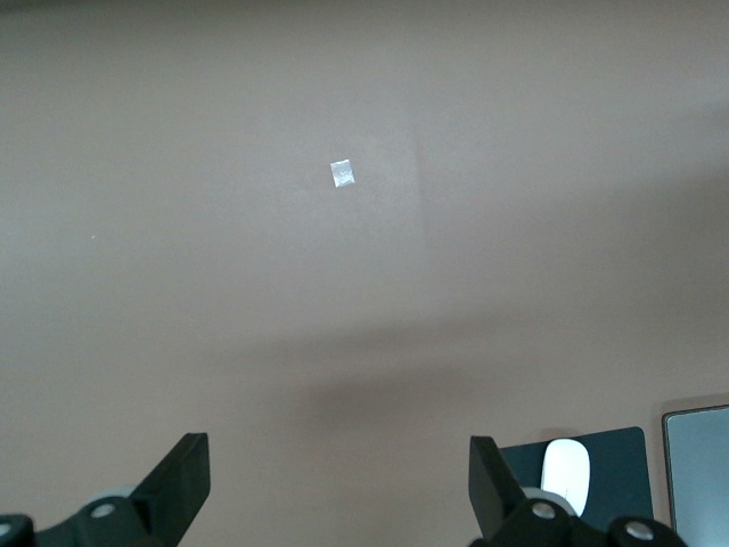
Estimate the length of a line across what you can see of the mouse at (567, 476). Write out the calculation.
True span: about 5.8 cm
Edge pixels: (543, 474), (589, 479)
Span in the image = sqrt((589 - 543)^2 + (479 - 474)^2) = 46 px
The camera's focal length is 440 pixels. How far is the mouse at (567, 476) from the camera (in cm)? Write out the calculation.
Distance from the camera = focal length * true span / span in the image = 440 * 5.8 / 46 = 55.5 cm
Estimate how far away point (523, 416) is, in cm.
57.4
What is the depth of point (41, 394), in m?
0.570
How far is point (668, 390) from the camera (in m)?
0.571
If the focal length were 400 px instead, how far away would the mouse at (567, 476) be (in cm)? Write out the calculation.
Distance from the camera = focal length * true span / span in the image = 400 * 5.8 / 46 = 50.4 cm
